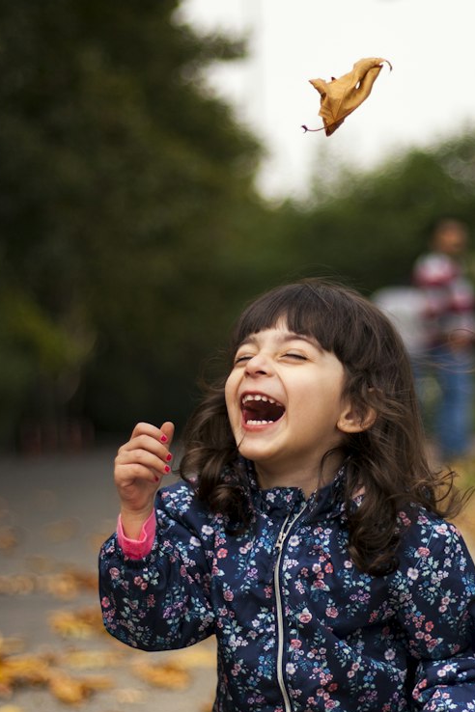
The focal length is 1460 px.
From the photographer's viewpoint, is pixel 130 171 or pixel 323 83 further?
pixel 130 171

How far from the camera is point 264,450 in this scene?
234 cm

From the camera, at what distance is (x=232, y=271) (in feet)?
129

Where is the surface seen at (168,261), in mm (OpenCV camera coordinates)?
(-1099, -1501, 23530)

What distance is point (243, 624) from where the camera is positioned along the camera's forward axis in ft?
7.71

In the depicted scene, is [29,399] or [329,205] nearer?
[29,399]

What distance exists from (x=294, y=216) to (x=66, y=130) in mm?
24715

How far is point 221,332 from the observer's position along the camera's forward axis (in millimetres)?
32861

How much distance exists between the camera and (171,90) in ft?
78.1

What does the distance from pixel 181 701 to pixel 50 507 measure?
729cm

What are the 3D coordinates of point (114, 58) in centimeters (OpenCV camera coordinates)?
(-176, -428, 2134)

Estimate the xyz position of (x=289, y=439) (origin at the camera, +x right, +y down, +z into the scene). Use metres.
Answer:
(0.08, 0.14, 2.36)

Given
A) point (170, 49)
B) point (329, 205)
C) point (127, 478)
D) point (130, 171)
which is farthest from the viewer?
point (329, 205)

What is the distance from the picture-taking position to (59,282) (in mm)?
18468

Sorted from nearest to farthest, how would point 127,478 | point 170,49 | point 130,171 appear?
point 127,478
point 130,171
point 170,49

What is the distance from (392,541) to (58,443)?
23274mm

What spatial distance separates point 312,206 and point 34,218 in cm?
2522

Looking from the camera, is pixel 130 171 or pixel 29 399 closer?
pixel 130 171

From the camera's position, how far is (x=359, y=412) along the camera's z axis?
2.43 metres

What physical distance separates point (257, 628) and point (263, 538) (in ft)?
0.50

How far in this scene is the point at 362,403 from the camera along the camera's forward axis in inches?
95.9

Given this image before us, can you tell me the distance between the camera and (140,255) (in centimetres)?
2250

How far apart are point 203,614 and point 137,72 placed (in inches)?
805
